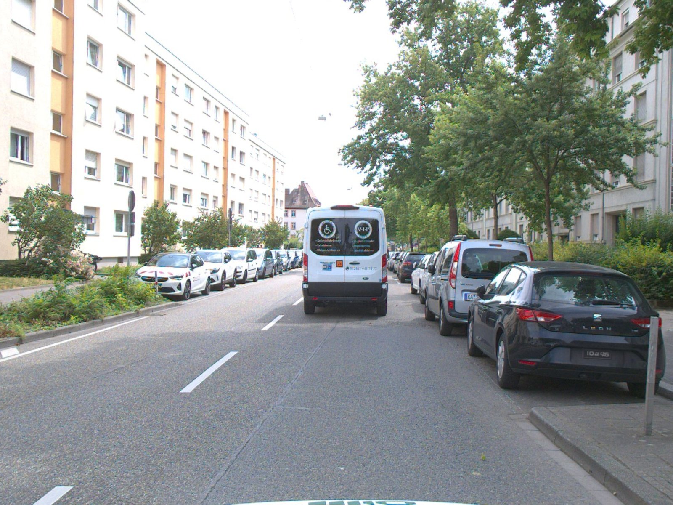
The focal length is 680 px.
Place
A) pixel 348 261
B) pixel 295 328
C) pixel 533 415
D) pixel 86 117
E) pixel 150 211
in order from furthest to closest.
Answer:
pixel 150 211 → pixel 86 117 → pixel 348 261 → pixel 295 328 → pixel 533 415

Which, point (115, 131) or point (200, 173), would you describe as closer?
point (115, 131)

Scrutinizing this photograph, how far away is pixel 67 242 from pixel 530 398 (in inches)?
943

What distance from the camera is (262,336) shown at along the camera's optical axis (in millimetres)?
11878

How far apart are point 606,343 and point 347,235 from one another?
8460 mm

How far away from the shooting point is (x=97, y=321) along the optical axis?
1428 cm

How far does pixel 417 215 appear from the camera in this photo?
246 feet

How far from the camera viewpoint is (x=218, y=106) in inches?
2601

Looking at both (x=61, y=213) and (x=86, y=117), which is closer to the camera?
(x=61, y=213)

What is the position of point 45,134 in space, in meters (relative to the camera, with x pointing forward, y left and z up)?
(30.47, 13.14, 5.06)

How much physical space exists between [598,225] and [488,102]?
22101 millimetres

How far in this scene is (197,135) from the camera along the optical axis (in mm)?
60122

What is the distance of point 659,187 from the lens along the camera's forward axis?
35455 millimetres

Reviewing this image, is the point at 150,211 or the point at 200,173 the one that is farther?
the point at 200,173

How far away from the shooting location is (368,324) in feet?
46.2

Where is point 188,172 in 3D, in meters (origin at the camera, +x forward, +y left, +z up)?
(57.95, 12.71, 6.51)

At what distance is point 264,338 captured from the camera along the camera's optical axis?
11653 millimetres

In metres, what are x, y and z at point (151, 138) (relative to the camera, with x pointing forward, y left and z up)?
(49.40, 13.54, 7.96)

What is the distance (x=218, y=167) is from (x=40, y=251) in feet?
134

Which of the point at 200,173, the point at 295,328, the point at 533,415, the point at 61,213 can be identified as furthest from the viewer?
the point at 200,173

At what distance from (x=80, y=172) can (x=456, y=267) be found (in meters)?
26.2

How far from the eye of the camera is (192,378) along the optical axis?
789cm

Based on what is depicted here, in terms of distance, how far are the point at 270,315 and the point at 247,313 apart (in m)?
1.00
